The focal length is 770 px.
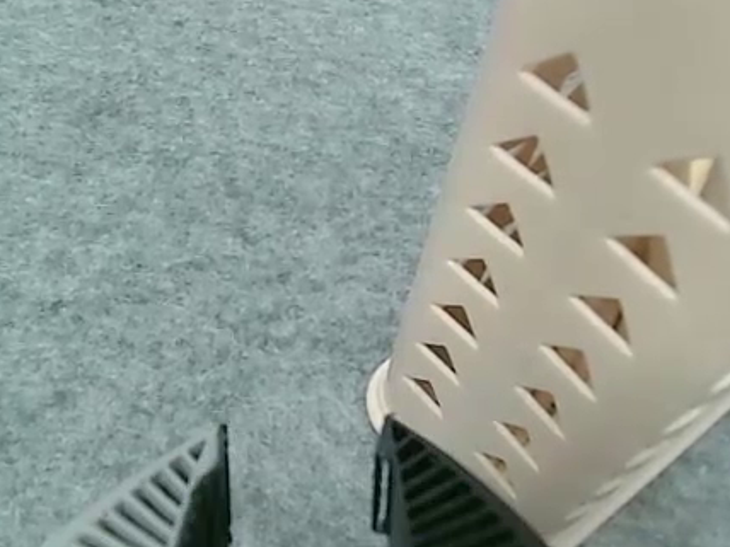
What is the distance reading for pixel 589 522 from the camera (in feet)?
0.586

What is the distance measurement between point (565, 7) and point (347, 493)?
125 millimetres

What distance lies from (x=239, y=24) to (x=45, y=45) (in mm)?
70

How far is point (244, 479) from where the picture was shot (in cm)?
18.3

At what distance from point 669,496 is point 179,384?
12.9 centimetres

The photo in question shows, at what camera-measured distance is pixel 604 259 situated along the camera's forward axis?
11.6cm

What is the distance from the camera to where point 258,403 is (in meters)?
0.196

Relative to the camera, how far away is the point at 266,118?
0.849 ft

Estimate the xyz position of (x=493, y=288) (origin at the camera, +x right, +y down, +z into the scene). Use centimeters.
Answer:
(2.3, 0.3, 14.1)

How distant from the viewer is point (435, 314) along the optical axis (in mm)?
156

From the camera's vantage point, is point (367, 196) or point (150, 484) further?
point (367, 196)

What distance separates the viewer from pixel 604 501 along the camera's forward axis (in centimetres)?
16.9

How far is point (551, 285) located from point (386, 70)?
179mm

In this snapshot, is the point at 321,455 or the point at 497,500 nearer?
the point at 497,500

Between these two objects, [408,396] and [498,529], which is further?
[408,396]

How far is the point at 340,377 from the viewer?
0.675ft

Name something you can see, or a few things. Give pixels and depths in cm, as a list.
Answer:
- grey bench [17, 159]: 22.6 cm
- basket [647, 159]: 10.3 cm

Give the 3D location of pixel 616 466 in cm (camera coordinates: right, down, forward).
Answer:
(4.4, 3.4, 14.1)
